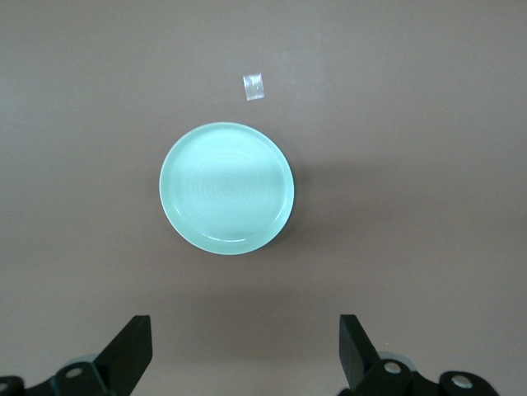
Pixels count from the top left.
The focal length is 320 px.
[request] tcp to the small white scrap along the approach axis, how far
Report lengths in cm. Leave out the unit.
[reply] 26.7
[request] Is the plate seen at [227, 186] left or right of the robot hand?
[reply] left
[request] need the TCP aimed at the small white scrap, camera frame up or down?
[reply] up
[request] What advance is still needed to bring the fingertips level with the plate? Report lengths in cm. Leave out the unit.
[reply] 29.0
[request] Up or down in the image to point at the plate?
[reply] up
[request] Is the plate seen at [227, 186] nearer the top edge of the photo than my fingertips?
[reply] yes
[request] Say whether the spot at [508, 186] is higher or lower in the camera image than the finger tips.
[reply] higher
